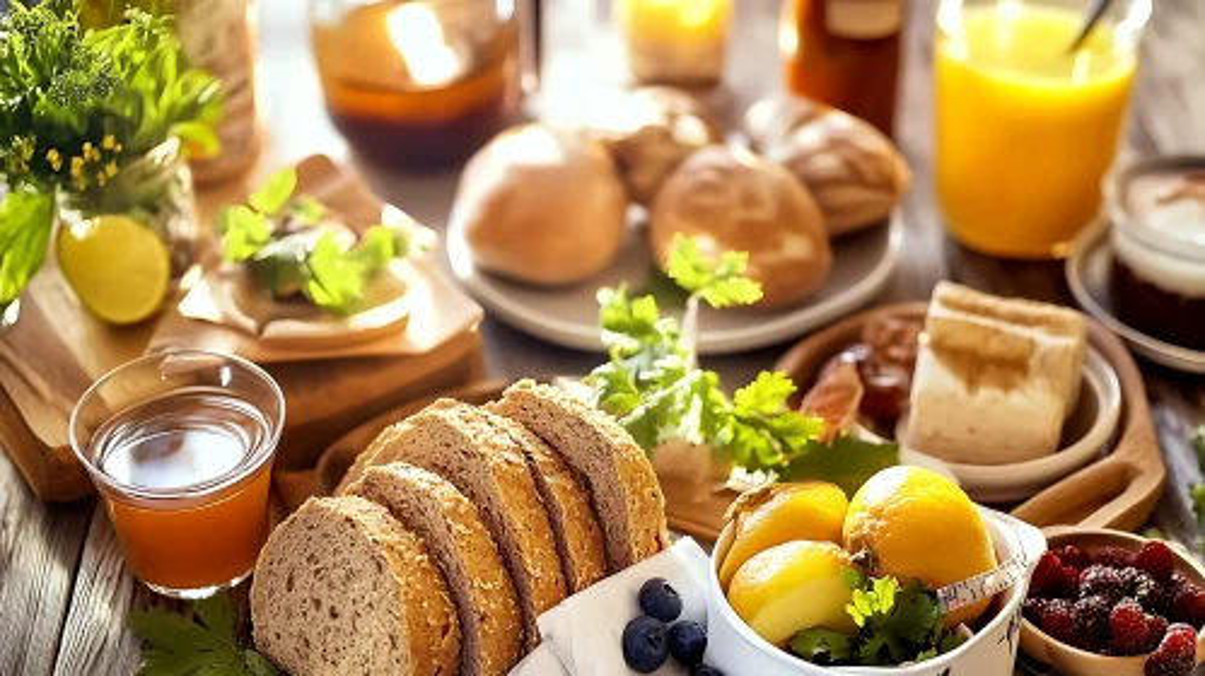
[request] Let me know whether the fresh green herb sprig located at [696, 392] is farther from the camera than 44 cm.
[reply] yep
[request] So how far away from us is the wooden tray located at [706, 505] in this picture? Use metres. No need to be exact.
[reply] It's 0.99 m away.
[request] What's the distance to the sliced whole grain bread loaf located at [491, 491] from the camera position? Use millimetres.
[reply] Its depth is about 876 mm.
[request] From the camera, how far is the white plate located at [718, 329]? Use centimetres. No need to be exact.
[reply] About 111 cm.
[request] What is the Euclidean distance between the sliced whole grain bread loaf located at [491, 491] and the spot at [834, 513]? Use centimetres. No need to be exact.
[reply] Just about 13 cm.
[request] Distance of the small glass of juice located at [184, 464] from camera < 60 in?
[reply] yep
